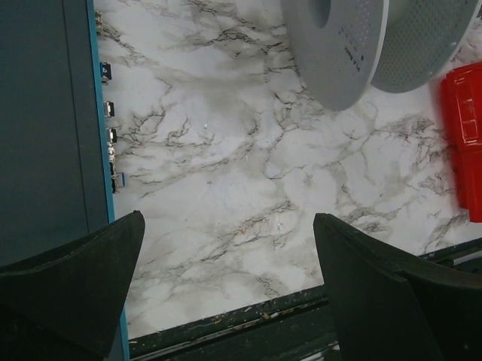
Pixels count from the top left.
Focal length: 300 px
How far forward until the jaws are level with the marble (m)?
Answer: 0.150 meters
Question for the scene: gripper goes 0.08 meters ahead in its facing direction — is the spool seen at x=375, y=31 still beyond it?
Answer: yes
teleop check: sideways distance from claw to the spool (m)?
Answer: 0.092 meters right
